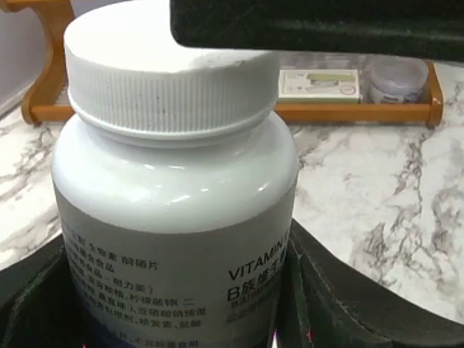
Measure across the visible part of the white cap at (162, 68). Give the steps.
Real size ≈ 3.5 cm
Edge pixels: (68, 68), (279, 68)
Size in the image = 279 - 68 = 211 px
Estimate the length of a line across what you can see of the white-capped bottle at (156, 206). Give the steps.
Real size ≈ 4.5 cm
Edge pixels: (57, 197), (290, 219)
Size in the image = sqrt((290 - 57)^2 + (219 - 197)^2) = 234 px
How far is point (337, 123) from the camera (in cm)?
57.1
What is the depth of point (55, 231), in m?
0.498
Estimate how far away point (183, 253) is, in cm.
8.7
